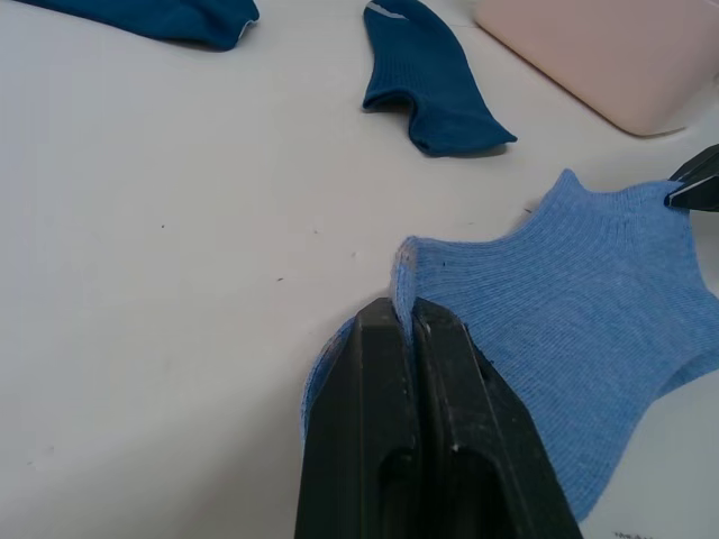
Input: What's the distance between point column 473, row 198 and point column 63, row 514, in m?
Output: The distance from point column 473, row 198 to point column 63, row 514 is 0.193 meters.
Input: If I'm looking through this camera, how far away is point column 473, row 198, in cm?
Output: The distance from the camera to point column 473, row 198 is 21.8 centimeters.
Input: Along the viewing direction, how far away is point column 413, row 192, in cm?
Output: In camera coordinates, point column 413, row 192 has a depth of 20.6 centimeters.
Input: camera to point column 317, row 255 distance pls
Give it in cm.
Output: From where the picture was taken, point column 317, row 255 is about 15.9 centimeters away.
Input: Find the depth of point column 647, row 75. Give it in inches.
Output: From the viewpoint of this photo, point column 647, row 75 is 13.4 inches away.
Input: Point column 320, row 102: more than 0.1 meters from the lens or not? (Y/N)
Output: Y
